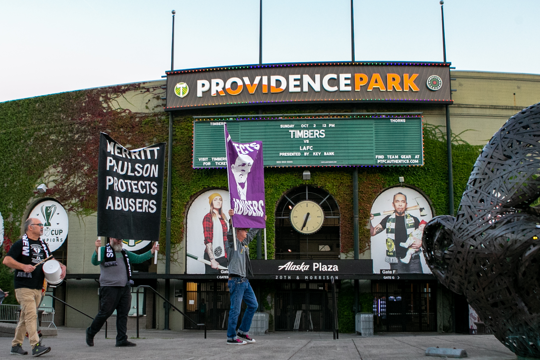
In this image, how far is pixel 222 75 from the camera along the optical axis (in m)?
21.9

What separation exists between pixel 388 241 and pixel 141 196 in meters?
14.2

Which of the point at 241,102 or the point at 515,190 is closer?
the point at 515,190

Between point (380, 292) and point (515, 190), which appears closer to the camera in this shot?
point (515, 190)

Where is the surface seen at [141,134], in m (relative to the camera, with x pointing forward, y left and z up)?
(22.69, 5.71, 2.01)

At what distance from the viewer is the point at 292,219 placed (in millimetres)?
21350

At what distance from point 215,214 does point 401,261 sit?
25.7ft

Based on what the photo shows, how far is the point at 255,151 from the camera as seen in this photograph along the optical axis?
13.9 metres

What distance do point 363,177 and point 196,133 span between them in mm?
7141

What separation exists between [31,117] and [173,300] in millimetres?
11024

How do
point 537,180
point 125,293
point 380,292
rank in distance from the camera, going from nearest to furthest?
point 537,180 → point 125,293 → point 380,292

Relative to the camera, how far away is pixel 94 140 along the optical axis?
22.8 m

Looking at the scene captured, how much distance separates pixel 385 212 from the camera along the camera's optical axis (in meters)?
21.2

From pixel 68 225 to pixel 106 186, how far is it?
51.4 ft

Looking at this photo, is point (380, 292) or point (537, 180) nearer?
point (537, 180)

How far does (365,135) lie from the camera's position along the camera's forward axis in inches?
825

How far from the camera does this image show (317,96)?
21404 millimetres

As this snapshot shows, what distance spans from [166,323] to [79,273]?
4433mm

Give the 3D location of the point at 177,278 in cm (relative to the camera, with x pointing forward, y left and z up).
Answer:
(2042, 375, -399)

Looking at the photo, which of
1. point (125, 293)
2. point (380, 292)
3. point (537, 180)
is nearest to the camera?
point (537, 180)

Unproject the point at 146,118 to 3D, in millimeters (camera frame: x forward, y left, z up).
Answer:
(22808, 5498, 2709)

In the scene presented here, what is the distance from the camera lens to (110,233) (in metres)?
8.09

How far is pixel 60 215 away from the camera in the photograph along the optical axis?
22673 millimetres
